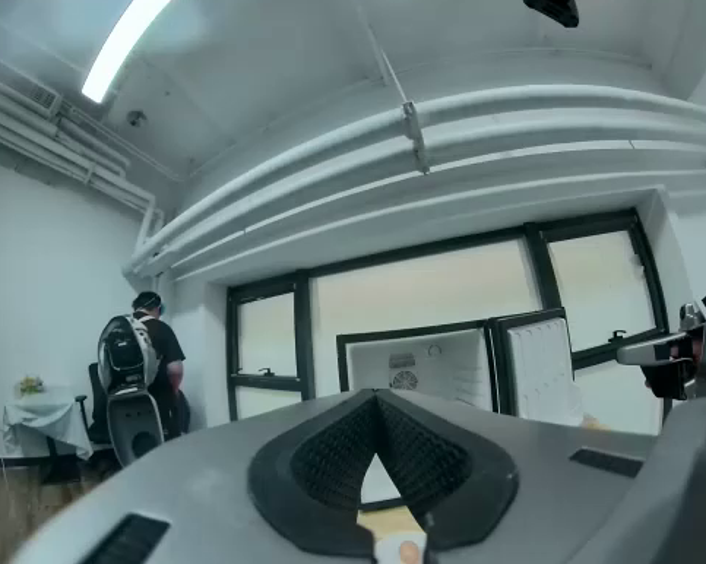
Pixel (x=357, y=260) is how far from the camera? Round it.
161 cm.
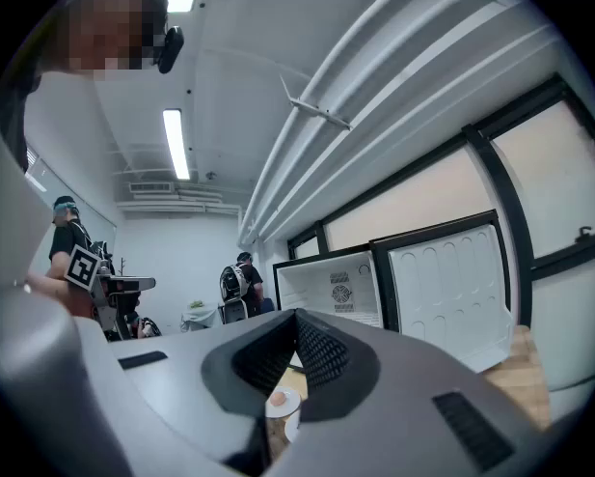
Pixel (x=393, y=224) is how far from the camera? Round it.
104 cm.
